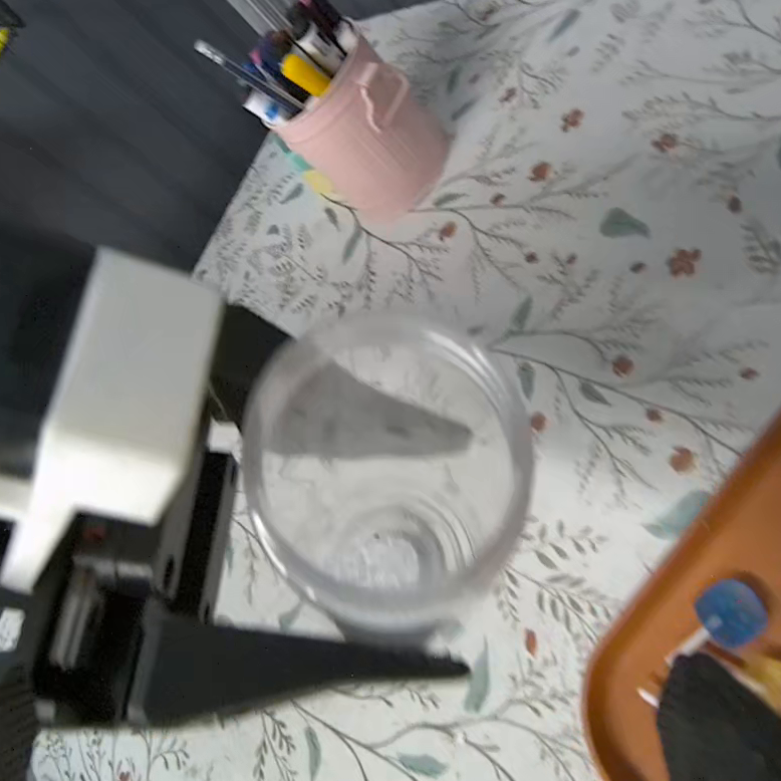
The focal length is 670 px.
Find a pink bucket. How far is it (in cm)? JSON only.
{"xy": [369, 139], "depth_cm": 48.2}
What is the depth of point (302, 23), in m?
0.454
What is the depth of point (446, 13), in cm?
62.6
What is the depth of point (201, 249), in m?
0.796
